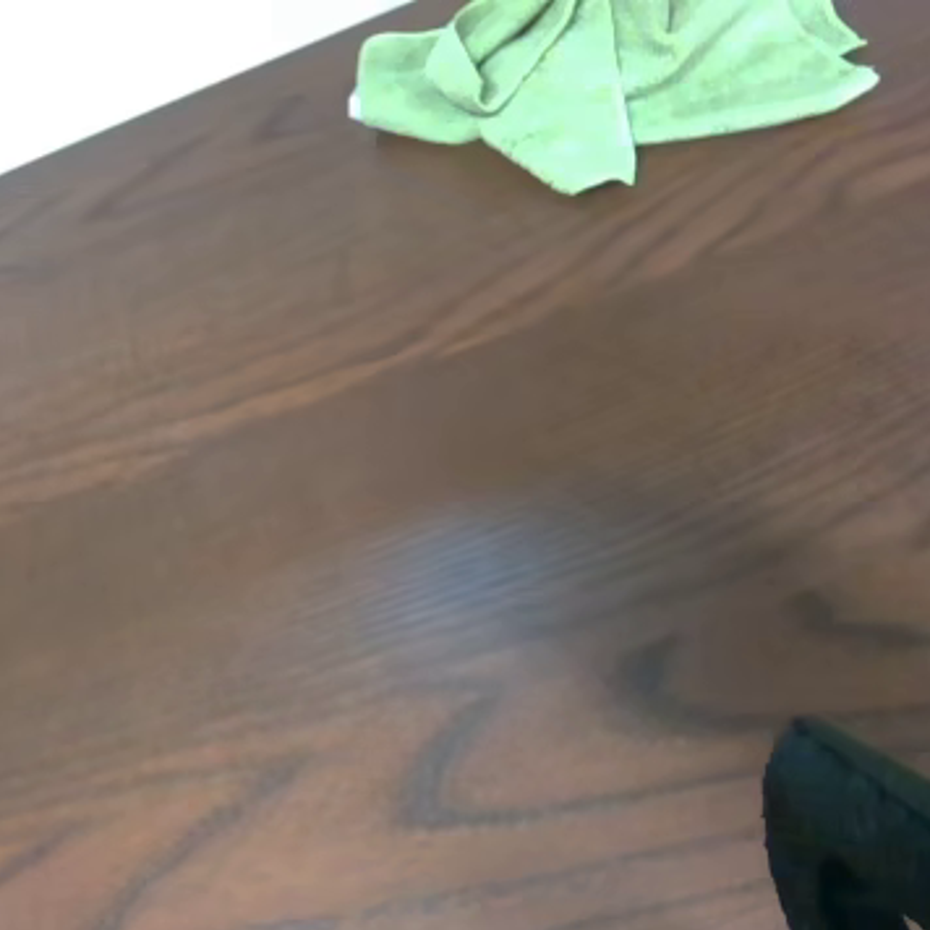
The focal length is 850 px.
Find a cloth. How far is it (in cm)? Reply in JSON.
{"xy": [560, 79], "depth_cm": 48.9}
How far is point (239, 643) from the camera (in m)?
0.39
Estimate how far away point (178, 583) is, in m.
0.42
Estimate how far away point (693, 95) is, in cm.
47.8
